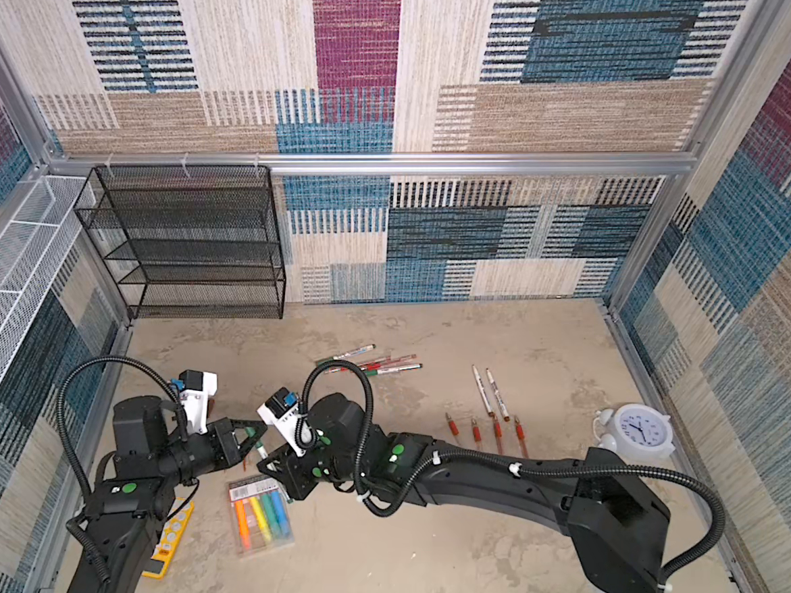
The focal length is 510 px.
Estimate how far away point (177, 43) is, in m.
0.803
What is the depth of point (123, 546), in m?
0.516
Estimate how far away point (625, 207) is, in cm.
106.9
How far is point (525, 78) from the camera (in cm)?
86.0
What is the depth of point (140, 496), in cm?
56.9
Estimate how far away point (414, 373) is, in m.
1.102
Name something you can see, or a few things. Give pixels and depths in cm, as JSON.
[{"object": "black wire mesh shelf", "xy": [177, 242], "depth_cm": 111.3}]
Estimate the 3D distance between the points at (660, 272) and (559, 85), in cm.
46.2
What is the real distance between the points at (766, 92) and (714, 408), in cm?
52.7
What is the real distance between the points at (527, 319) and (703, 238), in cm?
37.5
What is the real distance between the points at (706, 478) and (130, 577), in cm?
99.9
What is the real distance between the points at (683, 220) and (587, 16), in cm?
44.5
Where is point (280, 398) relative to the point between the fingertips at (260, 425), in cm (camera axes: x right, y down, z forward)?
4.4, -4.9, -9.0
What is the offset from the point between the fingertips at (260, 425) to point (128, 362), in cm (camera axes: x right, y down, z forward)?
-15.3, -9.8, -11.5
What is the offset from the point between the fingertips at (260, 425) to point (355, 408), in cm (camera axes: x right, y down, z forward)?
14.5, -4.2, -16.2
